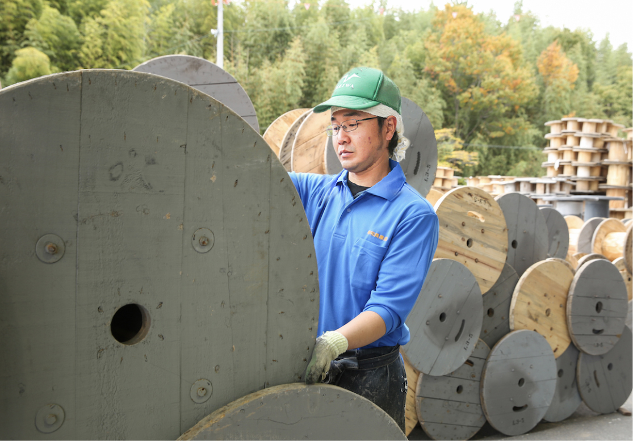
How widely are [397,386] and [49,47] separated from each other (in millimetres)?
13235

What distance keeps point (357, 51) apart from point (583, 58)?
20.1 metres

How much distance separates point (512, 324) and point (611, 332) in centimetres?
115

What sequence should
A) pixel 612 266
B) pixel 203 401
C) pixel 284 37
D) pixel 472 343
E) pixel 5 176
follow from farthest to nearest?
pixel 284 37, pixel 612 266, pixel 472 343, pixel 203 401, pixel 5 176

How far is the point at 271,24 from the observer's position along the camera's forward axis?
20.5 metres

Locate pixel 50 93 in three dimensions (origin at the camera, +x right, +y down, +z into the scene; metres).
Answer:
(-0.42, -0.20, 0.74)

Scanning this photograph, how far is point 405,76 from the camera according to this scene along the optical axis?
24.6m

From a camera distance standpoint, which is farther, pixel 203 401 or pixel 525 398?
pixel 525 398

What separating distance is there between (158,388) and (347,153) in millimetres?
904

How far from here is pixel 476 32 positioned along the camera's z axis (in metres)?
25.3

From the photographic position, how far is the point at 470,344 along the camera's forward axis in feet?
10.7

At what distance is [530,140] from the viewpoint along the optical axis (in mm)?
26797

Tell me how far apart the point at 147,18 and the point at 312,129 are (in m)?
14.4

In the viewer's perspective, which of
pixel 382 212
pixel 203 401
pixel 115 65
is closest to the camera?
pixel 203 401

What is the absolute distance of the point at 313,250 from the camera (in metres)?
1.03

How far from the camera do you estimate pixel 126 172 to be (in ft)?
2.69

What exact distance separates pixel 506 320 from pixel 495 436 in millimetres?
898

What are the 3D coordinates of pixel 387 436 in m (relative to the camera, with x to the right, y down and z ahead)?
(0.16, 0.50, 1.06)

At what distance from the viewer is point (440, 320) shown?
10.1ft

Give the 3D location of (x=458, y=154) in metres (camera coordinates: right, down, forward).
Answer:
(6.62, -3.08, 21.48)

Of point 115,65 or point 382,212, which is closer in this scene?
point 382,212

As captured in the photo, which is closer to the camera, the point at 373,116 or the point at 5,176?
the point at 5,176

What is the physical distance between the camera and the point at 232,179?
0.92m
